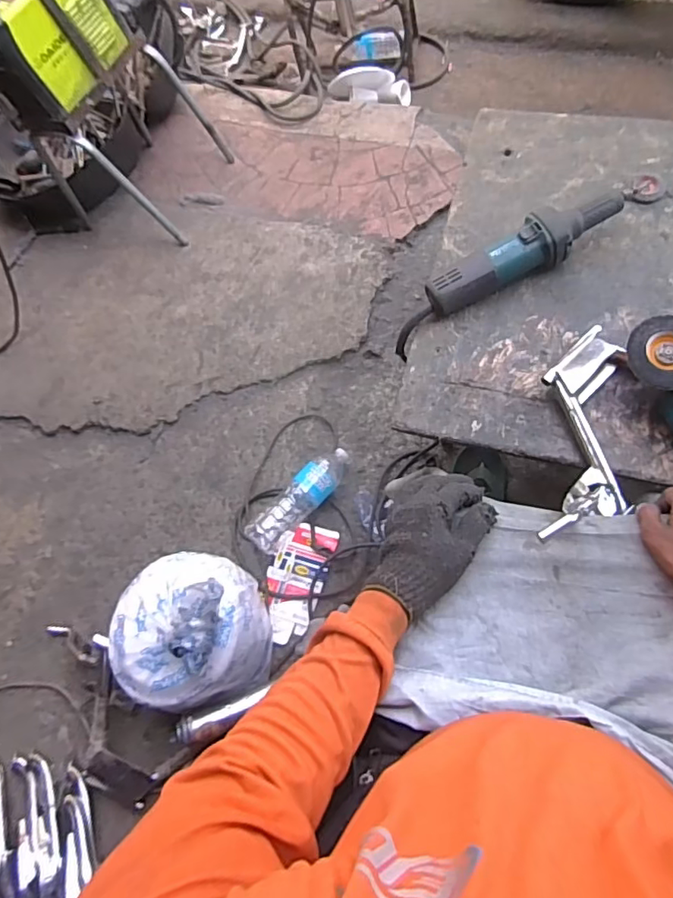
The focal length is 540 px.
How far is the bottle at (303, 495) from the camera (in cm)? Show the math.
Opposite edges: (346, 452), (254, 545)
Physical size ~ 27.2 cm
Size in pixels = sqrt((346 - 254)**2 + (545 - 452)**2) = 131 px
Depth = focal length * physical size / size in pixels = 540 * 27.2 / 131 = 112.1 cm
